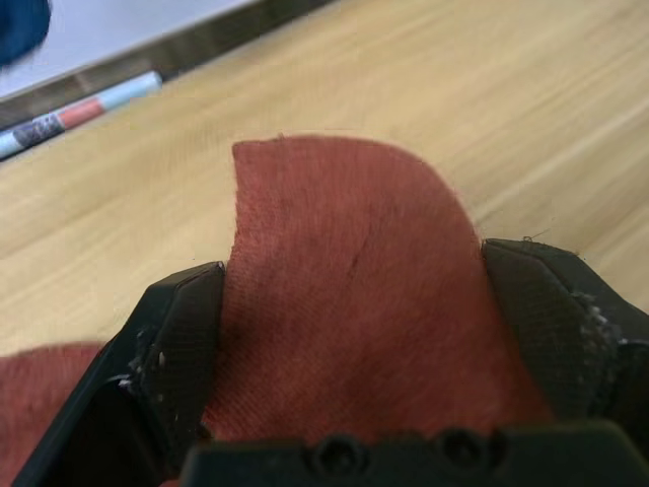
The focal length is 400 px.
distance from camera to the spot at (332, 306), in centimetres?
9.2 cm or so.
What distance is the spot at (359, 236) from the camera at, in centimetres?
The spot at (359, 236) sits about 9.9 cm away.
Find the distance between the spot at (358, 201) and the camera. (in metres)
About 0.103 m from the camera.
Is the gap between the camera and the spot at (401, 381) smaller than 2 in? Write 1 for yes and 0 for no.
0
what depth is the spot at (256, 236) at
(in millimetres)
Approximately 100 mm.
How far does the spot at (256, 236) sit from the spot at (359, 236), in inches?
It's about 1.0 in.
